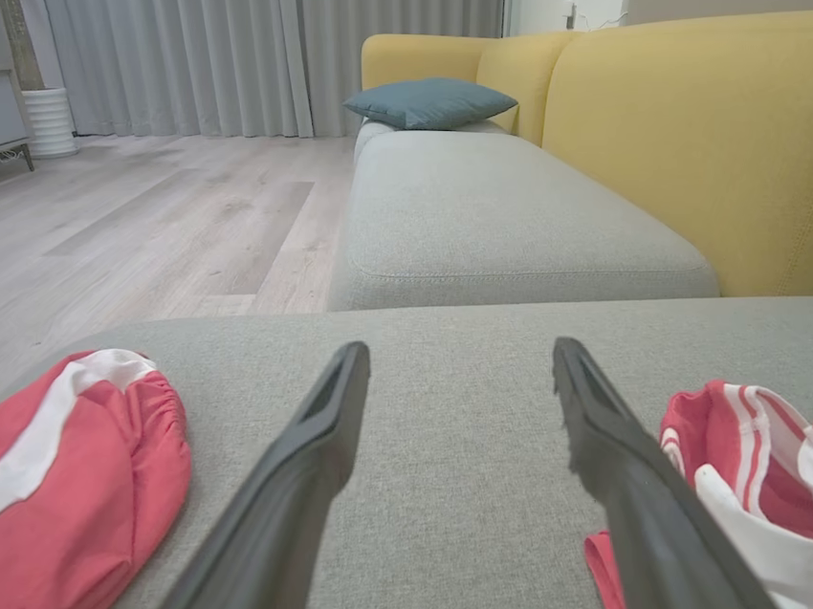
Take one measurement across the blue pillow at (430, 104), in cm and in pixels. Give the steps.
True span ≈ 65.7 cm
Opposite edges: (343, 104), (516, 104)
Span in the image = 516 - 343 = 173 px
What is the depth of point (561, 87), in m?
1.403
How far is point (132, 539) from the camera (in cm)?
20.4
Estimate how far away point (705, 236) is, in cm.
76.1
